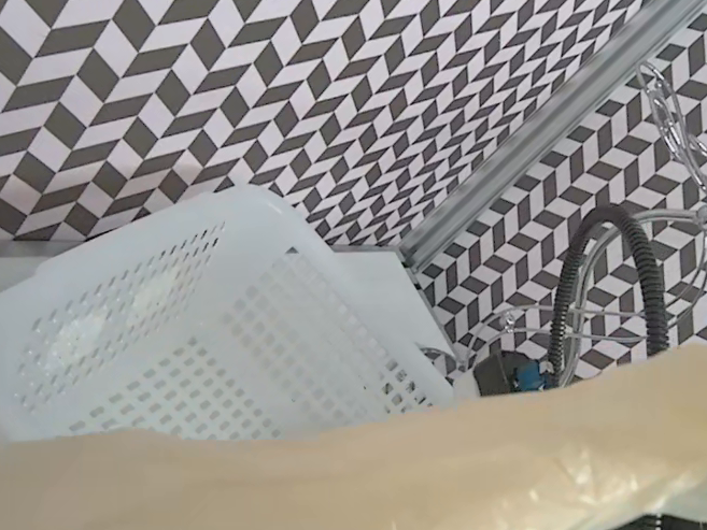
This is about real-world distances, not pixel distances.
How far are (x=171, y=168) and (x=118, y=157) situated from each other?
4.3 cm

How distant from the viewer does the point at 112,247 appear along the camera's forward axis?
43.0 centimetres

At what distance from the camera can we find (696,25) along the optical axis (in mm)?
679

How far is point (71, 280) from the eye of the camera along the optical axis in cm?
40.9

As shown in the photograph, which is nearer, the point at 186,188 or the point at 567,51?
the point at 186,188

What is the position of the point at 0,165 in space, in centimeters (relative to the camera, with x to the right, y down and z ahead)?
(-20.6, -5.6, 45.8)

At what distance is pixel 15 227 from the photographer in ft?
1.673

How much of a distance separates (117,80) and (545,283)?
0.506m

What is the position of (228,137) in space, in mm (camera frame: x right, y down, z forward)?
(-86, -87, 539)

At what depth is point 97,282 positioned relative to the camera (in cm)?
43.3

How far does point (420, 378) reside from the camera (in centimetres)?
56.8

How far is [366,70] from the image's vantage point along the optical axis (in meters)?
0.554

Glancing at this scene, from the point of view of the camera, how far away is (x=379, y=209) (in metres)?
0.783

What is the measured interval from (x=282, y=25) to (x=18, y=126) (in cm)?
16.5

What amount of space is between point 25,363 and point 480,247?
53.0cm

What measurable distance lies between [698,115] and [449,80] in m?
0.263

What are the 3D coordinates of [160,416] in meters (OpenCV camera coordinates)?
(-0.126, 0.097, 0.513)

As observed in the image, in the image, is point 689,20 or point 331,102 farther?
point 689,20

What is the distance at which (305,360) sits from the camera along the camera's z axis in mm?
586

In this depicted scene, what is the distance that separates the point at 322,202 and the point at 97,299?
0.292 meters
